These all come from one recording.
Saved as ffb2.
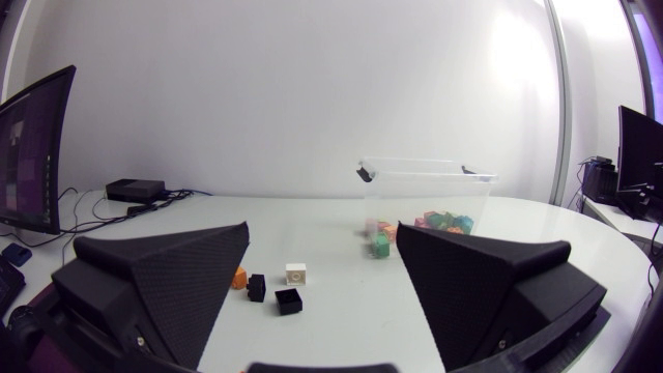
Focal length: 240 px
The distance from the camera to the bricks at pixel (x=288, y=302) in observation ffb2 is 283 mm.
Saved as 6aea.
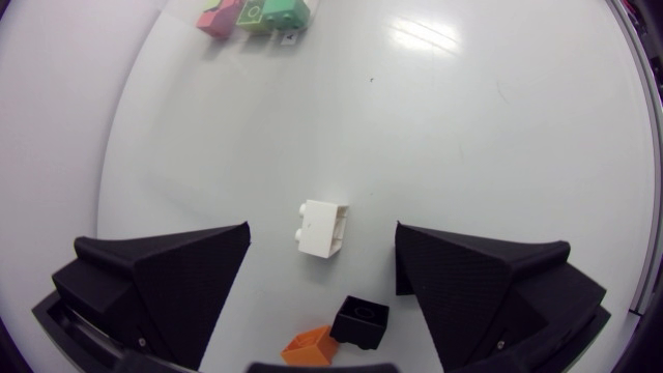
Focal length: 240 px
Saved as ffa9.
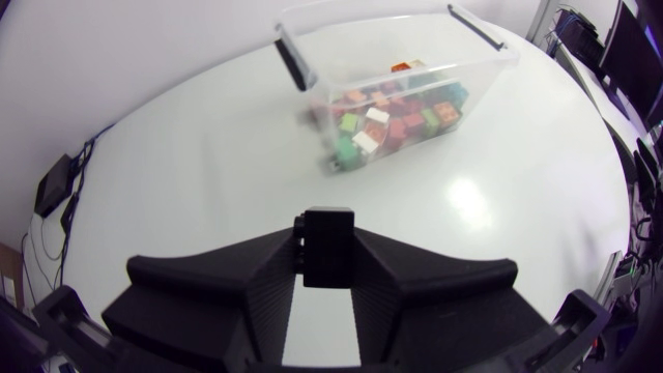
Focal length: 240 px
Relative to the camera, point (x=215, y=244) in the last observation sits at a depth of 288 mm.
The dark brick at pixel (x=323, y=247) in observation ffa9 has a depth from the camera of 93 mm.
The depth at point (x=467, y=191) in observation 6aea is 135 mm.
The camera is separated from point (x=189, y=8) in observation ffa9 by 352 mm.
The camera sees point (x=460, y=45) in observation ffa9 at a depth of 293 mm.
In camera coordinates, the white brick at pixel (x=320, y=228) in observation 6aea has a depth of 131 mm.
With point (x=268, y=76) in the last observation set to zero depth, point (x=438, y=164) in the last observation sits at -123 mm.
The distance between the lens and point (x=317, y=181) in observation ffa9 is 326 mm.
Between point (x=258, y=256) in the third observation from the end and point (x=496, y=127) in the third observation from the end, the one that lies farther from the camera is point (x=496, y=127) in the third observation from the end.
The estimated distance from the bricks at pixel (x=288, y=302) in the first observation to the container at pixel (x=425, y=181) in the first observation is 291 mm.
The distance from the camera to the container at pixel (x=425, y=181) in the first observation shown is 376 mm.
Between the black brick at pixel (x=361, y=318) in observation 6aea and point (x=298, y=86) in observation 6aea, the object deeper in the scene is point (x=298, y=86) in observation 6aea.
